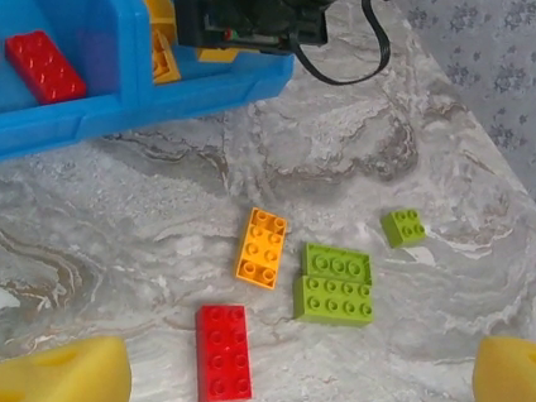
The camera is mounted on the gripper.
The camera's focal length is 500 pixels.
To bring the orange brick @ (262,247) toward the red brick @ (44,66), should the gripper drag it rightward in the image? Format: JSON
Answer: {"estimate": "no"}
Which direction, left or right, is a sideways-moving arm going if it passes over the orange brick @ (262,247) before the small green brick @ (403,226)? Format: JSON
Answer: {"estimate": "right"}
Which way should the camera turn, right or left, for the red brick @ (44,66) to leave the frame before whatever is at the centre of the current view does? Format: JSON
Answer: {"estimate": "right"}
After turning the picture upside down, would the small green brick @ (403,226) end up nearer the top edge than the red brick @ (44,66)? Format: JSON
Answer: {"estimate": "yes"}
